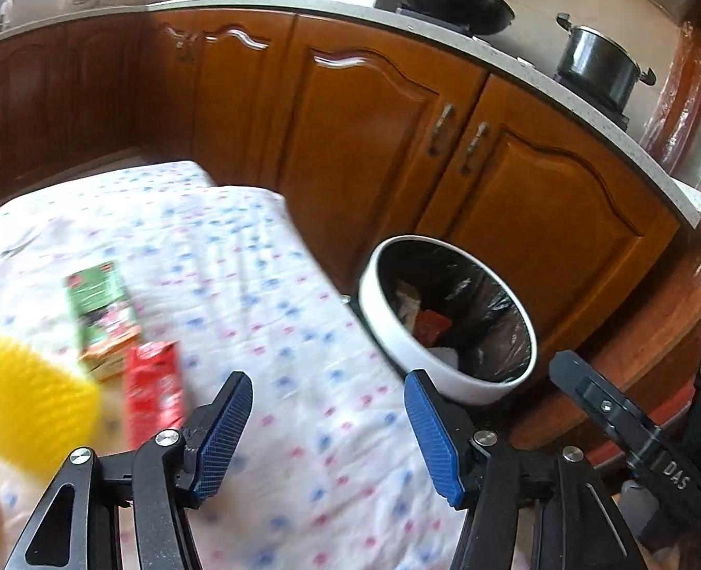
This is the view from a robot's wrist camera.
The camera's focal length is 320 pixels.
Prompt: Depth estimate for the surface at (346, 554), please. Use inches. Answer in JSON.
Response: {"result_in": 5.4}

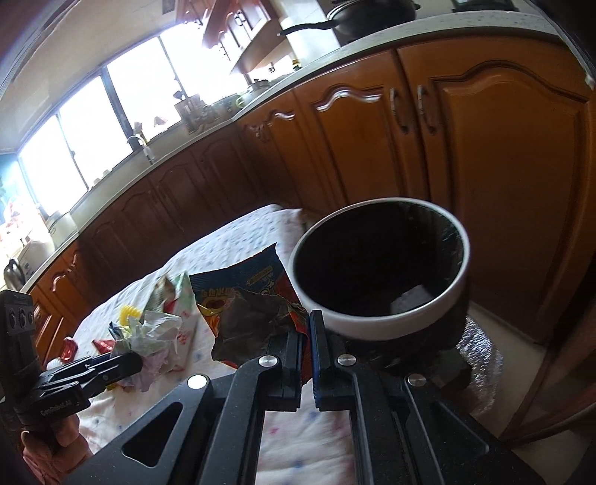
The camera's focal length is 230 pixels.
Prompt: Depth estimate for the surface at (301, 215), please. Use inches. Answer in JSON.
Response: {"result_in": 18.5}

